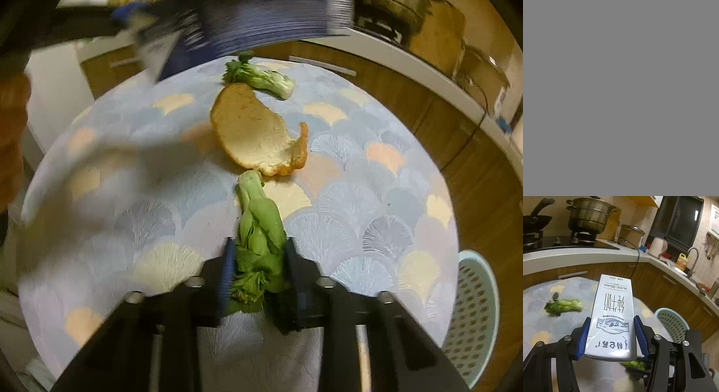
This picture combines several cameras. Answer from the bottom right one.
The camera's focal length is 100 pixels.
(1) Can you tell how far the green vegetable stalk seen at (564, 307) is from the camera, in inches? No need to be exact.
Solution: Close to 9in.
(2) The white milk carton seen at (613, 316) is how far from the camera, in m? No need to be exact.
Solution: It's roughly 0.11m from the lens.
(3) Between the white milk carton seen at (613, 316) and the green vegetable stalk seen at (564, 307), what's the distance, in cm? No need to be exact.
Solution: Looks like 18cm.
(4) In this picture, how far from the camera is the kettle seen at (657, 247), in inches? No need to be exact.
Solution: Estimated at 37in.
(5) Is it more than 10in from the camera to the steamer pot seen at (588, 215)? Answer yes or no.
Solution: Yes
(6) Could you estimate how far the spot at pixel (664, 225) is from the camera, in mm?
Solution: Estimated at 1168mm.
